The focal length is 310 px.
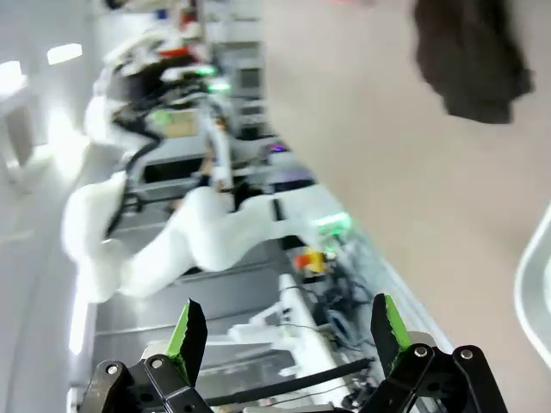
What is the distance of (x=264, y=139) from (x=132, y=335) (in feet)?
7.942

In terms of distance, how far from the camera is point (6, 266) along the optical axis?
5.420 feet

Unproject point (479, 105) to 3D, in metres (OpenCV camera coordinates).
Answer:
(0.172, -0.091, 0.215)

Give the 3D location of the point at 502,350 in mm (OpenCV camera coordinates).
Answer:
(215, 130, 222)

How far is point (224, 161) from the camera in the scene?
2.324 m

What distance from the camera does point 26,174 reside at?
7.034ft

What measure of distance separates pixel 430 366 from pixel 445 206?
24.7 centimetres

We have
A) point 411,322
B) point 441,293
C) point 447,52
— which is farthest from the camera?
point 411,322

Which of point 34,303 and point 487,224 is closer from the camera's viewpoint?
point 487,224

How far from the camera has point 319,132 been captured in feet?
1.777

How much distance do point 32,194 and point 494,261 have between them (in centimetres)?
312.6

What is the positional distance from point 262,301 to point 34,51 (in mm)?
3715

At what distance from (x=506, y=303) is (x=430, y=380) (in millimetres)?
213

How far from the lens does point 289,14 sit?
53.5cm

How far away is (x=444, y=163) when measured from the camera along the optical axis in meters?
0.279

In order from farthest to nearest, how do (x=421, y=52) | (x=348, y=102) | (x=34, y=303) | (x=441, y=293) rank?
1. (x=34, y=303)
2. (x=348, y=102)
3. (x=441, y=293)
4. (x=421, y=52)

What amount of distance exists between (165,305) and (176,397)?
3.523 m

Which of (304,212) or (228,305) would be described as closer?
(304,212)

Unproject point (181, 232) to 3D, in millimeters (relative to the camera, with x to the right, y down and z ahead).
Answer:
(-217, 45, 699)

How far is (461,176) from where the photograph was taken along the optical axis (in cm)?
26.0

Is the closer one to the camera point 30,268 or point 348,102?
point 348,102

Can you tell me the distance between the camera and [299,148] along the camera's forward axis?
2.135 feet

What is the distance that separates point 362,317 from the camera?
776mm
